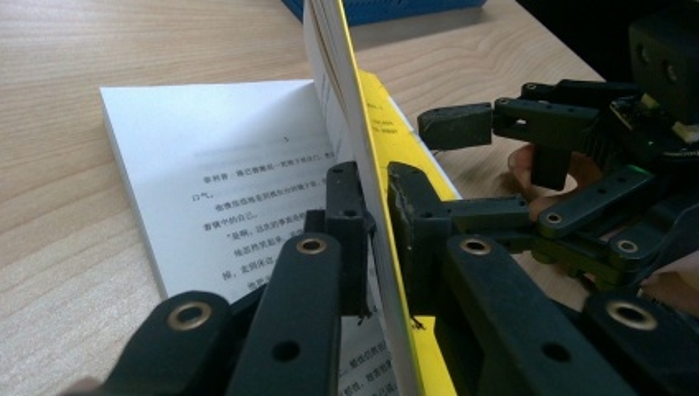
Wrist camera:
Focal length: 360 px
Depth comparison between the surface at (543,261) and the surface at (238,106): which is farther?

The surface at (238,106)

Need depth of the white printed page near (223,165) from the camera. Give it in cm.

16 centimetres

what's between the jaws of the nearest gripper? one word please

book

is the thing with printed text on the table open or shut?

it's open

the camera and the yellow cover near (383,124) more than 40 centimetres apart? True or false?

False

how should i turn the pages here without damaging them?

grip them gently and turn them slowly so the paper doesn't crease or tear.

